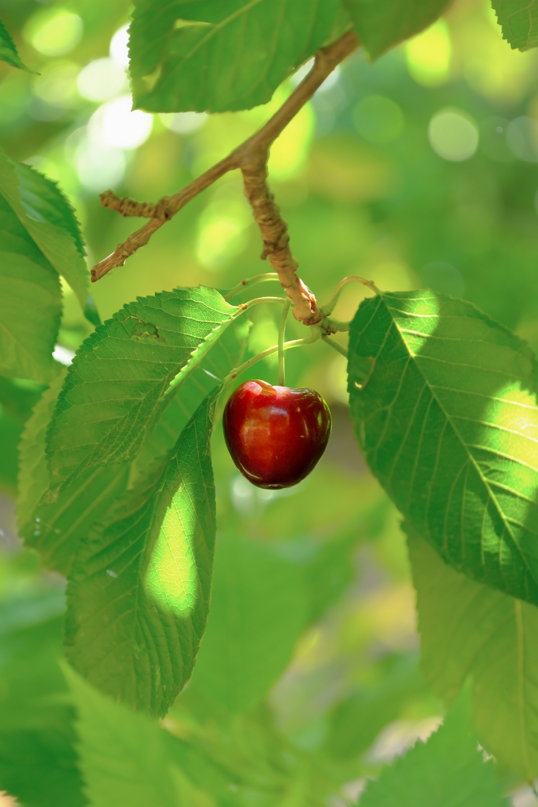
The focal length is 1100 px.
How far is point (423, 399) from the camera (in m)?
0.239
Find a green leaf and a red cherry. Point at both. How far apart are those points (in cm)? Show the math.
Green leaf: pixel (148, 580), depth ~ 22.7 cm
Red cherry: pixel (276, 432), depth ~ 23.9 cm
Gap across the image ~ 4.0 cm
Depth gap = 23.9 - 22.7 = 1.2 cm
Straight-line distance = sqrt(gap across the image**2 + depth gap**2) = sqrt(4.0**2 + 1.2**2) = 4.2 cm
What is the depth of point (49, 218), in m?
0.236
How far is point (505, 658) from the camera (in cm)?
27.4
